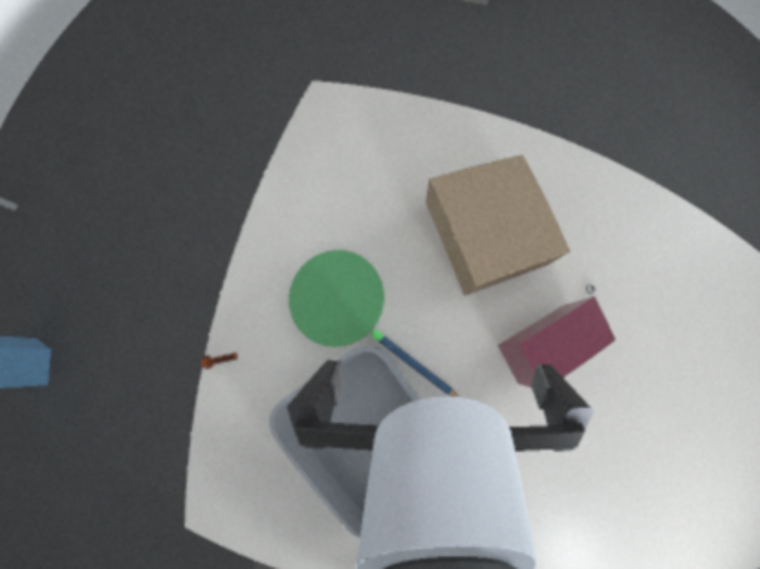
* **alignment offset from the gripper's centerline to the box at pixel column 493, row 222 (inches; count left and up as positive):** (-2, 2)
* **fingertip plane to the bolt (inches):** 3
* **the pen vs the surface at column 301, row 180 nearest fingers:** pen
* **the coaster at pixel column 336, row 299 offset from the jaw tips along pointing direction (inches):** 5
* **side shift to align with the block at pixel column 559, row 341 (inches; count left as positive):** -4
